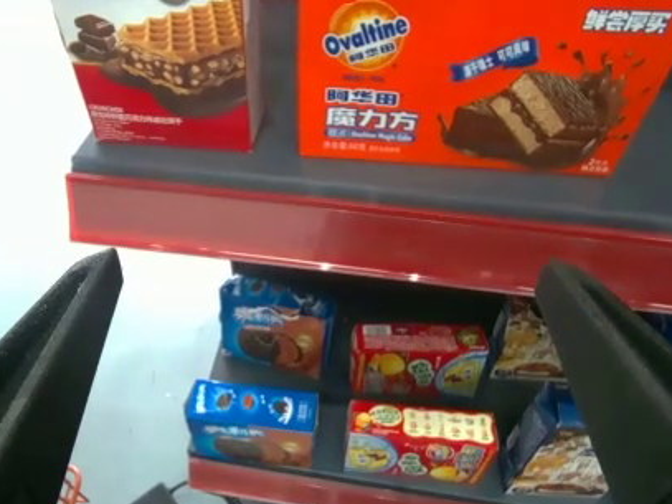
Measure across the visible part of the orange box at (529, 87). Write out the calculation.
Physical size ~ 17.3 cm
Edge pixels: (299, 87), (661, 87)
Size in the image = 661 - 299 = 362 px
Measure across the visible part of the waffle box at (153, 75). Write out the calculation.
Physical size ~ 10.0 cm
Edge pixels: (76, 75), (258, 75)
Size in the image = 258 - 76 = 182 px
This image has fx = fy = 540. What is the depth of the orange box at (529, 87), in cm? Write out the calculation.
Distance = focal length * physical size / size in the image = 540 * 17.3 / 362 = 25.8 cm
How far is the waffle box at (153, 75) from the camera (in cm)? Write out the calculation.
Distance = focal length * physical size / size in the image = 540 * 10.0 / 182 = 29.7 cm
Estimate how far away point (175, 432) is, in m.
1.283
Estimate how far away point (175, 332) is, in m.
1.473
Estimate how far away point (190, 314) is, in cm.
150.9
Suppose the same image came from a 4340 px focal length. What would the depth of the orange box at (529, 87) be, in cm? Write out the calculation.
Distance = focal length * physical size / size in the image = 4340 * 17.3 / 362 = 207.4 cm
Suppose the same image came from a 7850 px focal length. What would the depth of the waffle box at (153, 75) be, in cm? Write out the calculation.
Distance = focal length * physical size / size in the image = 7850 * 10.0 / 182 = 431.3 cm
